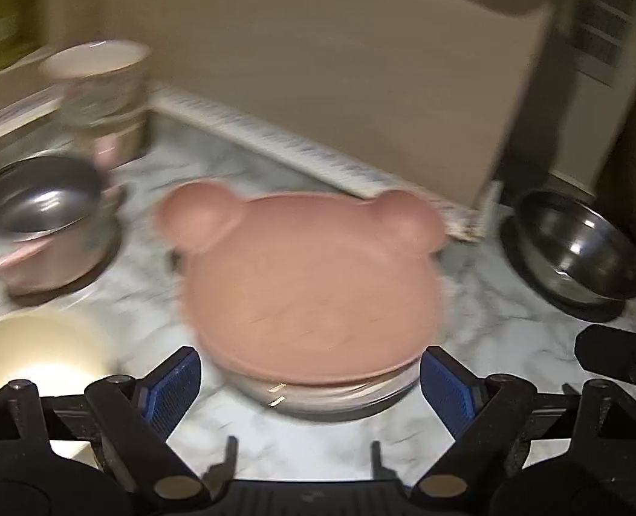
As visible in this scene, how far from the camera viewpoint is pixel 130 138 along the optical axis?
1.557 feet

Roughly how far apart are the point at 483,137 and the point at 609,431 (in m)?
0.32

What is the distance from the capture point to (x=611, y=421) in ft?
0.26

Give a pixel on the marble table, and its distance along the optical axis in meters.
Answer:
(480, 345), 0.395 meters

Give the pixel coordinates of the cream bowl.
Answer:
[28,371]

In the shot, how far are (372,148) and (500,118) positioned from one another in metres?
0.12

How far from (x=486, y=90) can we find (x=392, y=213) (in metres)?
0.14

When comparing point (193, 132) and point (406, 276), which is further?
point (193, 132)

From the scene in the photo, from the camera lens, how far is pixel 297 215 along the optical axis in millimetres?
379

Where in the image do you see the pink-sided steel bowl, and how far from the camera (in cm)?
[42, 219], 35.8 cm

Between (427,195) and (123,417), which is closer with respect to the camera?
(123,417)

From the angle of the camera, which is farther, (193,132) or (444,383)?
(193,132)

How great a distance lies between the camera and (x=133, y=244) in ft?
1.32

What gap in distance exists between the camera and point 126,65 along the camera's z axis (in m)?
0.41

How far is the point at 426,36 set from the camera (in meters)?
0.33

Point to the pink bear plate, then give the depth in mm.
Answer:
(311, 285), 368 mm

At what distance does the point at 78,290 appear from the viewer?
350 millimetres

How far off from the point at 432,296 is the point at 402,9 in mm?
235

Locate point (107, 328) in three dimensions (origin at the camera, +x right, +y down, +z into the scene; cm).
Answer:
(-16.6, 5.7, 33.1)

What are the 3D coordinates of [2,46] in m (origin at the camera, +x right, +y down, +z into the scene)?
(-0.345, -0.228, 0.369)

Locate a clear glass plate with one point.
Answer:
[335, 391]

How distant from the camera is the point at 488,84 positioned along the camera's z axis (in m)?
0.33
